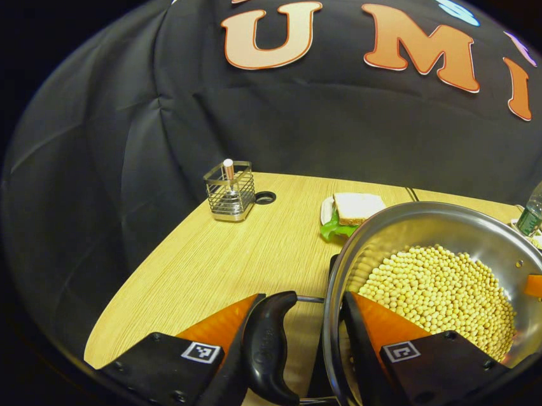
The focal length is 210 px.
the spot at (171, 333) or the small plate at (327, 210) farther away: the small plate at (327, 210)
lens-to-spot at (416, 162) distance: 46.2 cm
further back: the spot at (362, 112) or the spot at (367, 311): the spot at (362, 112)
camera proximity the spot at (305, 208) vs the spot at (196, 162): the spot at (305, 208)
